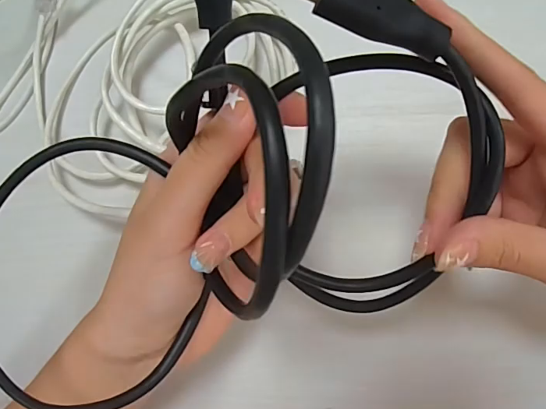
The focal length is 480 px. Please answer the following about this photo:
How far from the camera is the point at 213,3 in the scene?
162mm

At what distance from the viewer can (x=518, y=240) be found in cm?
14.1

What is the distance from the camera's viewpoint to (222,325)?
0.646 feet

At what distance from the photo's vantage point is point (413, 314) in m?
0.226

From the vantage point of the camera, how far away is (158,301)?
0.169 meters
